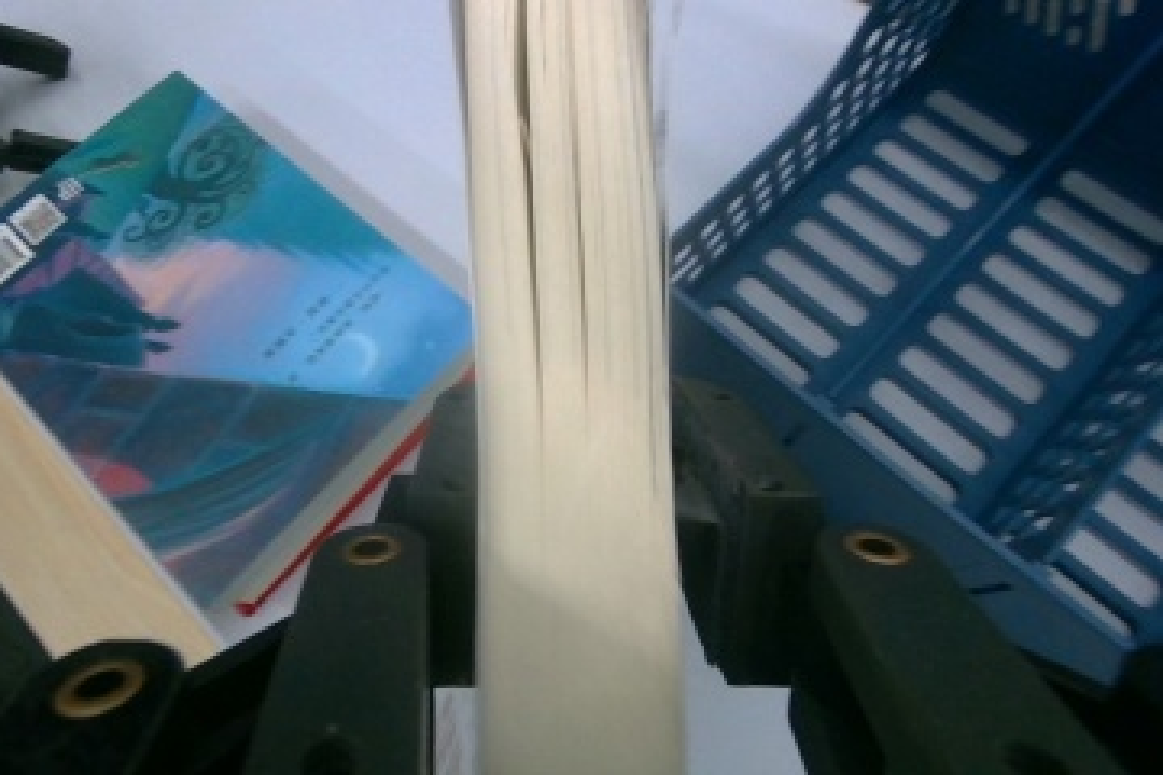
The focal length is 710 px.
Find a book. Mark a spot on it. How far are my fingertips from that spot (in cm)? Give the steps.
Where the fingertips would meet: pixel (571, 429), depth ≈ 11.2 cm
Book: pixel (218, 334), depth ≈ 32.2 cm
Ahead = object depth − fingertip depth = 32.2 − 11.2 = 21.0 cm
Right of the fingertips ≈ -14.6 cm
Down from the fingertips ≈ -3.1 cm
Distance = √(ahead² + right² + down²) = √(21.0² + (-14.6)² + (-3.1)²) = 25.8 cm
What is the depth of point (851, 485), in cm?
26.4
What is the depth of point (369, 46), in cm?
43.9
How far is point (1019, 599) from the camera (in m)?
0.232
